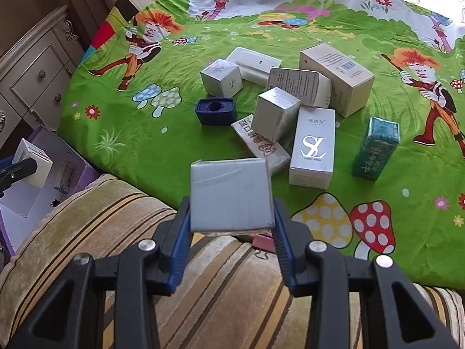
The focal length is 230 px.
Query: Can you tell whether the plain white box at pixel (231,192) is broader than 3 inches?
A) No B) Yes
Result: A) No
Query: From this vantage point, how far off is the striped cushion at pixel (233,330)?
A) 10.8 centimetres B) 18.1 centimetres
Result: A) 10.8 centimetres
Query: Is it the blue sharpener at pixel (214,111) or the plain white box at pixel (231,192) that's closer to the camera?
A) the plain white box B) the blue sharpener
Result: A) the plain white box
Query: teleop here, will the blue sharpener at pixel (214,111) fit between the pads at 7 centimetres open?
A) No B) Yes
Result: B) Yes
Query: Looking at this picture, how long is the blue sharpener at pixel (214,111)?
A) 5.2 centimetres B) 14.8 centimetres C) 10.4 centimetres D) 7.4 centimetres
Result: A) 5.2 centimetres
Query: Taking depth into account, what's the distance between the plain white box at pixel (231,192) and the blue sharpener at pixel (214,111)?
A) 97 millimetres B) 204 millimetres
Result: B) 204 millimetres
